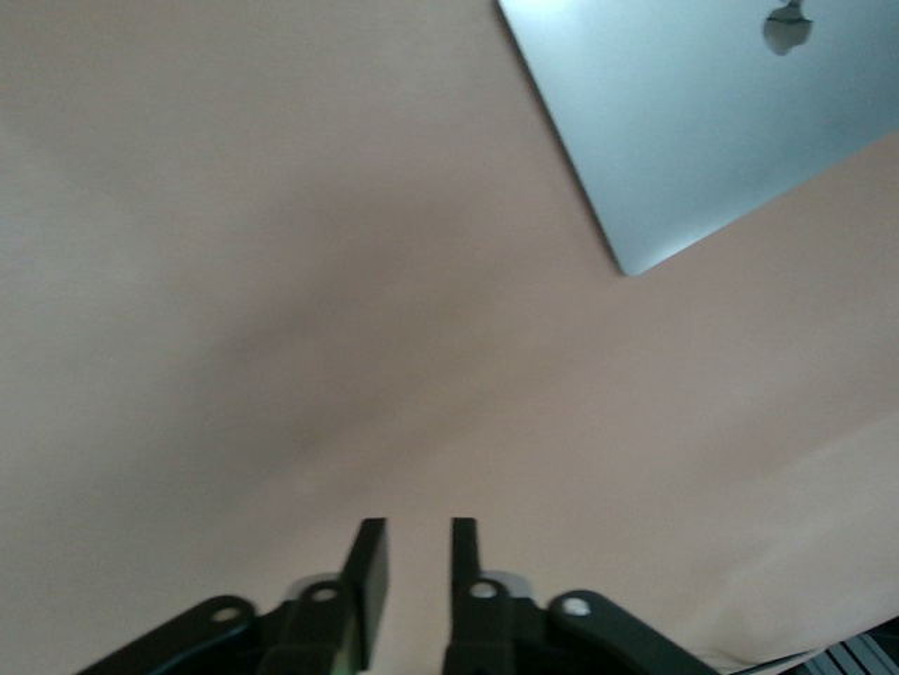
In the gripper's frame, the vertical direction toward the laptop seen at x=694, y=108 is up.
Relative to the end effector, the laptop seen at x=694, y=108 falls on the right.
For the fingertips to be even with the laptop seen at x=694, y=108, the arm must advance 20.2 centimetres.
